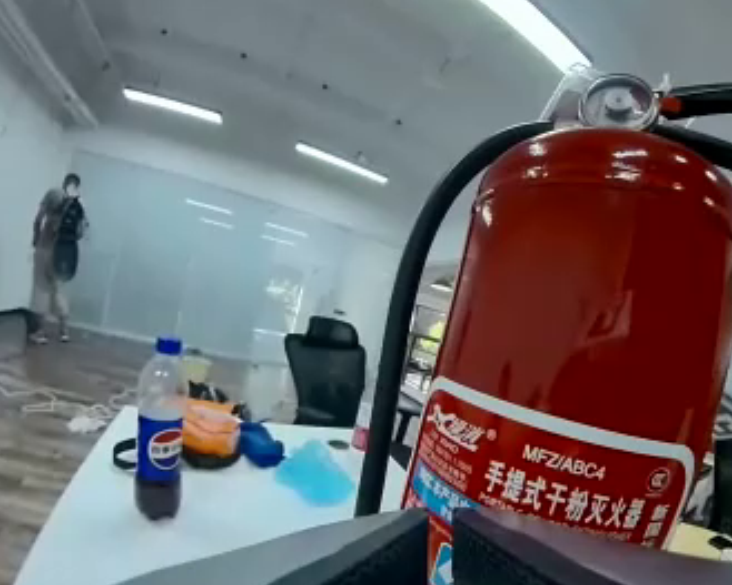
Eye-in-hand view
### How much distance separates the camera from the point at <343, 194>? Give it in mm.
About 5432 millimetres.

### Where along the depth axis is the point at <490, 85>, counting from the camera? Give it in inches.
About 122.3 inches.

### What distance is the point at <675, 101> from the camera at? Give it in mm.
About 115 millimetres.

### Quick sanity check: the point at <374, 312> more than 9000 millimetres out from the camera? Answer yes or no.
No.

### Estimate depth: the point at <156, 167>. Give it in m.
About 4.407 metres.

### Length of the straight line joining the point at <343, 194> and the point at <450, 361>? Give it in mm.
About 5557 millimetres.

